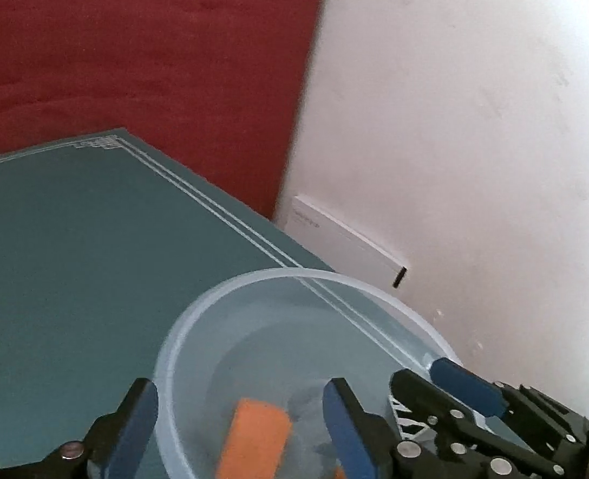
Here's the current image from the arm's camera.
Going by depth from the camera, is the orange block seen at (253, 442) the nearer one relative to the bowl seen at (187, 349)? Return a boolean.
true

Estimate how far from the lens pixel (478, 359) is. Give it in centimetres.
Roughly 77.3 cm.

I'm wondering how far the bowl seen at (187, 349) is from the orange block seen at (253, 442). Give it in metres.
Around 0.065 m.

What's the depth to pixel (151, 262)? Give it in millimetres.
Looks like 283 mm.

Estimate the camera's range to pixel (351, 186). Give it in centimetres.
92.2 cm.

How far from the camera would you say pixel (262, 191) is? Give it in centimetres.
88.9 cm from the camera.

